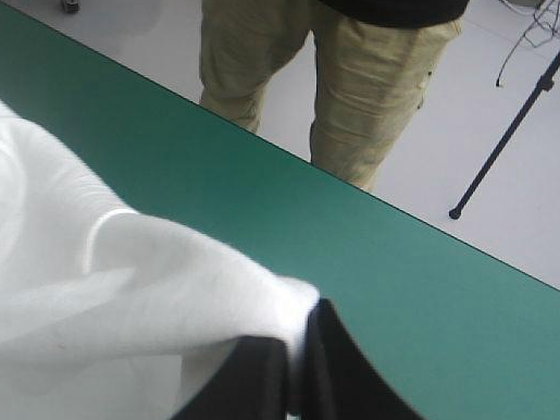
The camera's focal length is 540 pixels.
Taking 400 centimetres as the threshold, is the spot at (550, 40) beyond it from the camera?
No
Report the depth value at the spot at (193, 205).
The spot at (193, 205) sits about 52.8 centimetres away.
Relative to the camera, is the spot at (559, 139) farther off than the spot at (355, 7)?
Yes
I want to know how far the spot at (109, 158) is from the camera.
Roughly 53.4 centimetres.
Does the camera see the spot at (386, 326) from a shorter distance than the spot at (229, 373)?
No
